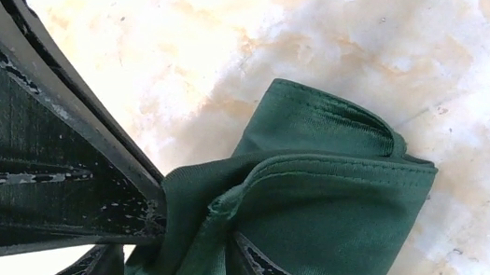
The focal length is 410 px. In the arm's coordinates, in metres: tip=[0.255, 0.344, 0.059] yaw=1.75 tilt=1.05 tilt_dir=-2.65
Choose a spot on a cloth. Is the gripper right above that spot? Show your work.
Cloth: pixel (317, 188)
Where the gripper would land: (174, 241)
Error right in the image ≈ 0.049 m
Error up in the image ≈ 0.019 m
Image right, in the arm's axes = (cos(yaw), sin(yaw)) = (cos(1.75), sin(1.75)) = (-0.178, 0.984)
Image up, in the arm's axes = (-sin(yaw), cos(yaw)) = (-0.984, -0.178)
Move = error right × image right + error up × image up = 0.049 × (-0.178, 0.984) + 0.019 × (-0.984, -0.178) = (-0.027, 0.045) m
New position = tip + move = (0.255, 0.344) + (-0.027, 0.045) = (0.228, 0.389) m
Distance to move = √((-0.027)² + 0.045²) = 0.052 m
Lined up (within 0.02 m)? 0.052 ≥ 0.02, so no
